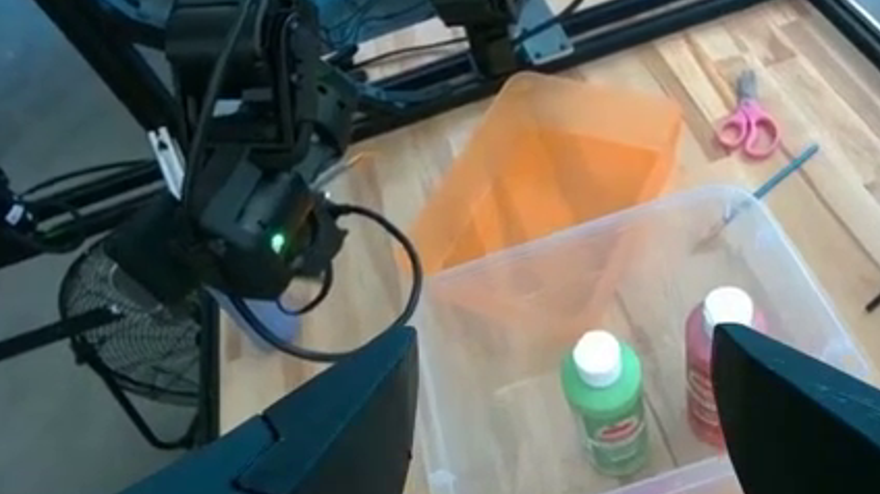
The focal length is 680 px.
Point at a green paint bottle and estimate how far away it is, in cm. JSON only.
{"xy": [598, 368], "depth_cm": 39.1}
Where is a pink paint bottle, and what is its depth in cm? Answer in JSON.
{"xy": [729, 304], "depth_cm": 39.6}
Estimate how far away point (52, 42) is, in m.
2.859
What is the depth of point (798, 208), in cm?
62.2
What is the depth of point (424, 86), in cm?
81.7
